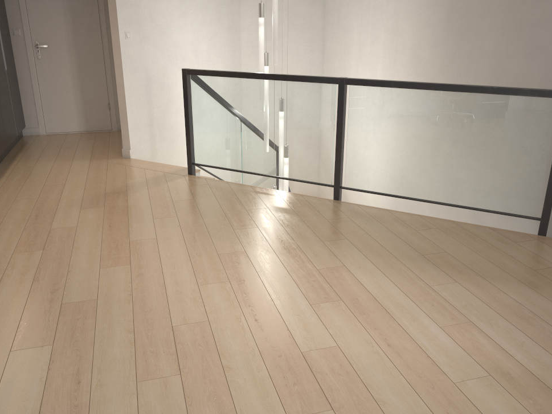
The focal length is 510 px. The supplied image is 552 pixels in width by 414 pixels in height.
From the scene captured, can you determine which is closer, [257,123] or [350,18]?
[257,123]

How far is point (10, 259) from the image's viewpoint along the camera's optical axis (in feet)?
10.4

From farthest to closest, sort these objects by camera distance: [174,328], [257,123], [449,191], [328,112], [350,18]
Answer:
[350,18] > [257,123] > [328,112] > [449,191] > [174,328]

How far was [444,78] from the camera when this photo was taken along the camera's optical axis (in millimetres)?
4628

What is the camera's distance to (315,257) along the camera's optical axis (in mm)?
3204

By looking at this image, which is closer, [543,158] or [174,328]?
[174,328]

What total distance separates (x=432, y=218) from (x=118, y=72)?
11.4 feet

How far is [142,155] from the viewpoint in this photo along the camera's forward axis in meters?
5.67

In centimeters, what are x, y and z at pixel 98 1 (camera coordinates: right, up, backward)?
(-221, 257, -635)

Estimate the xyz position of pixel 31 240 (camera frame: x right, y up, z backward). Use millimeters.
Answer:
(-1664, -229, -3446)

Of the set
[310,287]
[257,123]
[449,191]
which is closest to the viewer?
[310,287]

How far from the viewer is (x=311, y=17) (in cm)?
716

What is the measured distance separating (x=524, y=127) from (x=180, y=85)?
156 inches

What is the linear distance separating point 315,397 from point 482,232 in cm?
216

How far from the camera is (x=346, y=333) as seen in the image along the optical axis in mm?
2418

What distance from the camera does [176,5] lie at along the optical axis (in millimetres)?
5747

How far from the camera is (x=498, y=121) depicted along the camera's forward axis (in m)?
3.48

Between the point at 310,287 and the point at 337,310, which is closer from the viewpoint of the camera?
the point at 337,310

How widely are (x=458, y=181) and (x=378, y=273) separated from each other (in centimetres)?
120

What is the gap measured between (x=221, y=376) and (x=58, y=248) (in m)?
1.76

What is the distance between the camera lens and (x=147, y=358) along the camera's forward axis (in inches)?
88.2

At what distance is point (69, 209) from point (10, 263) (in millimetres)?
949

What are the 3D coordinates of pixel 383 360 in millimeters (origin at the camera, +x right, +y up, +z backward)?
(476, -680, -2225)
